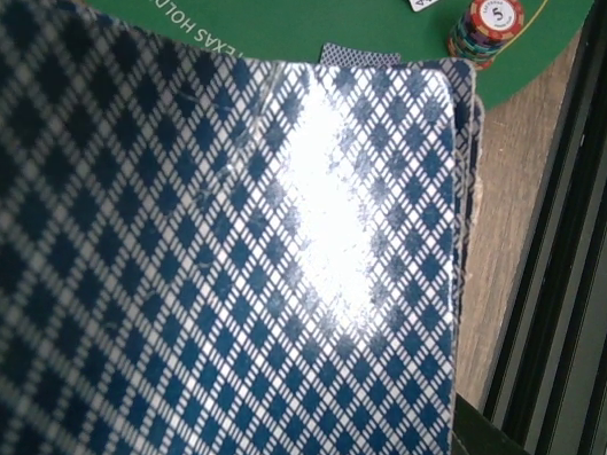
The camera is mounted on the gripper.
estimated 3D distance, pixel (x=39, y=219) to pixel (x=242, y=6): 36.1 centimetres.
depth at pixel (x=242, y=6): 35.2 centimetres.
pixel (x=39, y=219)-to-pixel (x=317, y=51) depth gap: 31.4 centimetres.
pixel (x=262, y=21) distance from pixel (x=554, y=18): 24.6 centimetres.
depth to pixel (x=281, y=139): 4.8 centimetres.
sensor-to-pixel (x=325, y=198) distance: 4.9 centimetres.
